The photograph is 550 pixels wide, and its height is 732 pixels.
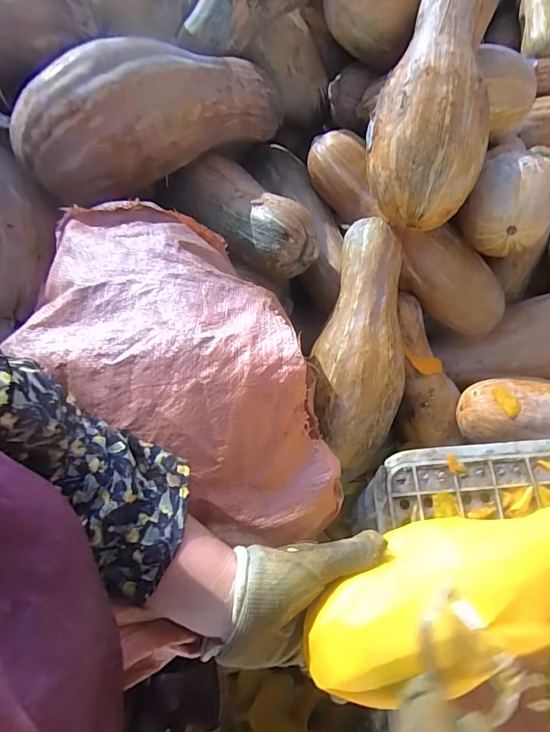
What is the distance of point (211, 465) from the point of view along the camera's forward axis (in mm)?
338

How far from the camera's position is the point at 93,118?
48.8 cm

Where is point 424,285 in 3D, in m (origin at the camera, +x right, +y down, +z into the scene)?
(0.243, -0.127, 0.616)

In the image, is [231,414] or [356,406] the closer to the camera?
[231,414]

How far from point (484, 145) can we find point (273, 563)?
554 mm

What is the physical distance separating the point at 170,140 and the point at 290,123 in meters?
0.347

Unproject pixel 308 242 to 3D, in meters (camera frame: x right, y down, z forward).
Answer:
(0.052, -0.165, 0.552)

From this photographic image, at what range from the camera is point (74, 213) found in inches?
18.95

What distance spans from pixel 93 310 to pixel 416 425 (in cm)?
45.5

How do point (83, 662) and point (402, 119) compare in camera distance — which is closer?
point (83, 662)

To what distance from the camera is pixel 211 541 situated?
29.3 centimetres

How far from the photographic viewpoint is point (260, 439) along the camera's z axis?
0.355 meters

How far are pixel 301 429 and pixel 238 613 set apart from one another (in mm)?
156

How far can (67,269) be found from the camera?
42.3cm

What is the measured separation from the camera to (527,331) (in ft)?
2.023

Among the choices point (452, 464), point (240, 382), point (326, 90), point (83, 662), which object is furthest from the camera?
point (326, 90)

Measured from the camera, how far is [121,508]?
28.2 cm

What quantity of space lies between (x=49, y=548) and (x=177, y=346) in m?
0.172

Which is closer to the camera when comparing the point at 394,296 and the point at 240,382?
the point at 240,382

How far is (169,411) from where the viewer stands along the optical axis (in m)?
0.333

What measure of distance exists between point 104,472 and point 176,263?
0.701 feet

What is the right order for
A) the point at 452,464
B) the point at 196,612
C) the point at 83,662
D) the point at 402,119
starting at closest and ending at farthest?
the point at 83,662
the point at 196,612
the point at 452,464
the point at 402,119

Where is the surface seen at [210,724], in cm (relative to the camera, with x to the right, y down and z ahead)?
(-5.9, 35.4, 39.3)
